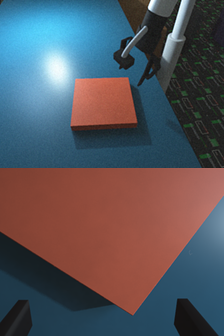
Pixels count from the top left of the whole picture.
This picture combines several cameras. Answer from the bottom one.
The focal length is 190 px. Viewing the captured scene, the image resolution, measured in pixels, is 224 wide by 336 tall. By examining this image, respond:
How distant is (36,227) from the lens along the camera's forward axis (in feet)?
0.471

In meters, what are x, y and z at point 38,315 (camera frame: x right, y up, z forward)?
(-0.074, -0.063, 0.186)

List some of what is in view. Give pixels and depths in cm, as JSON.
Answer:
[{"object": "box", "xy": [99, 203], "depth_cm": 15.0}]

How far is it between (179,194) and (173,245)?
0.144 ft

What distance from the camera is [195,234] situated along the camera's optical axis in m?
0.205

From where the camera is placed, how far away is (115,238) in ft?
0.520

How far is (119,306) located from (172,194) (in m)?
0.107

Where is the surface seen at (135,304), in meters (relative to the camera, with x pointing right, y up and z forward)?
(0.021, -0.048, 0.175)

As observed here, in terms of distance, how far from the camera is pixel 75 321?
195 millimetres

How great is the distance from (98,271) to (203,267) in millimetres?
125

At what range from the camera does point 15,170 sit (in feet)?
0.435

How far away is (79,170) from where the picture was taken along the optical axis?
5.59 inches

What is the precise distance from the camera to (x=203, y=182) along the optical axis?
0.165 meters

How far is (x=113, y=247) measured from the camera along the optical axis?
0.524 ft
